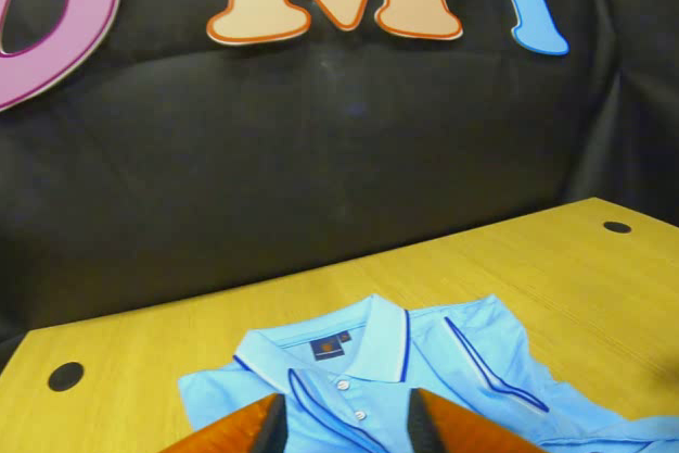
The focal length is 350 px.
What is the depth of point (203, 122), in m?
0.33
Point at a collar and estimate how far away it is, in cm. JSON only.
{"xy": [381, 354], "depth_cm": 28.3}
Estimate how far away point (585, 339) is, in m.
0.23
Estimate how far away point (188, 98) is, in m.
0.31
